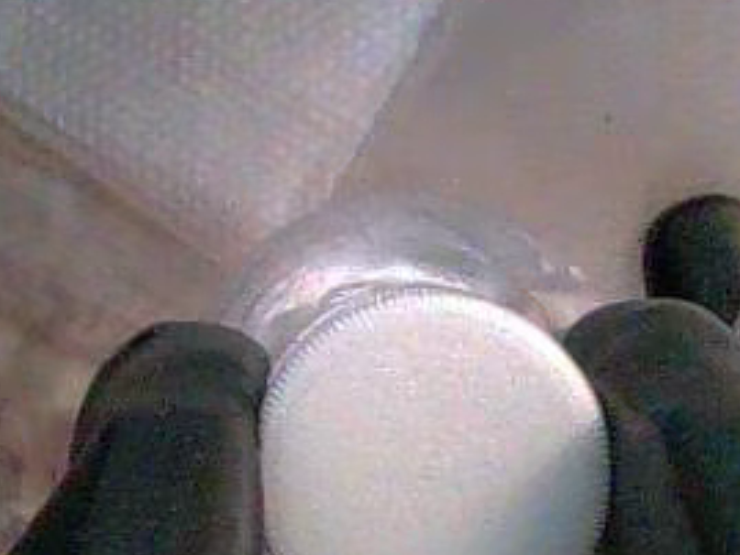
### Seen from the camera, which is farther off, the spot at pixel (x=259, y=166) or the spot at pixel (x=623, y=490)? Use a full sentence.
Measured from the camera, the farther of the spot at pixel (x=259, y=166) and the spot at pixel (x=623, y=490) is the spot at pixel (x=259, y=166).

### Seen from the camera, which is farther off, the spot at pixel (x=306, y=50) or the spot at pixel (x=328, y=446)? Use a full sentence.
Measured from the camera, the farther of the spot at pixel (x=306, y=50) and the spot at pixel (x=328, y=446) is the spot at pixel (x=306, y=50).

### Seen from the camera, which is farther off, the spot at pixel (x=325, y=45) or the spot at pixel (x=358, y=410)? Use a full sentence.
Measured from the camera, the farther of the spot at pixel (x=325, y=45) and the spot at pixel (x=358, y=410) is the spot at pixel (x=325, y=45).

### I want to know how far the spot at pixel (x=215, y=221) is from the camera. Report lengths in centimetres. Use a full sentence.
The estimated depth of the spot at pixel (x=215, y=221) from the camera is 64.5 centimetres.

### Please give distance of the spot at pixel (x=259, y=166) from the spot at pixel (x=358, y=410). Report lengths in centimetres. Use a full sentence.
The real-world distance between the spot at pixel (x=259, y=166) and the spot at pixel (x=358, y=410) is approximately 55.3 centimetres.

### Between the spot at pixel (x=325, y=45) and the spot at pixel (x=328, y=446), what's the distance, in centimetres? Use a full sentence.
The spot at pixel (x=325, y=45) and the spot at pixel (x=328, y=446) are 54.2 centimetres apart.

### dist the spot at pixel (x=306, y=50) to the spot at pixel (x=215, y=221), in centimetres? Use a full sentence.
The real-world distance between the spot at pixel (x=306, y=50) and the spot at pixel (x=215, y=221) is approximately 11.0 centimetres.

